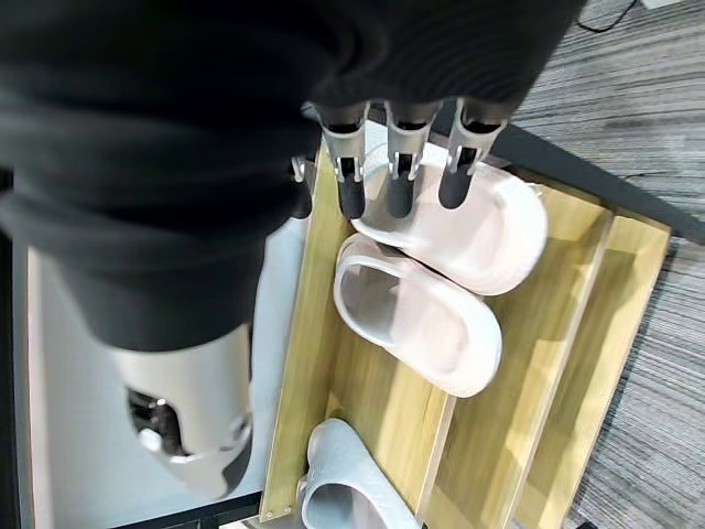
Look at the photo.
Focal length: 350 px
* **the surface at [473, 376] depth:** 0.252 m
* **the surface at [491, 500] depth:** 0.445 m
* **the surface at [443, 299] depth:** 0.272 m
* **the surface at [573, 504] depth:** 0.558 m
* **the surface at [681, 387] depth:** 0.459 m
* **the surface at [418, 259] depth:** 0.302 m
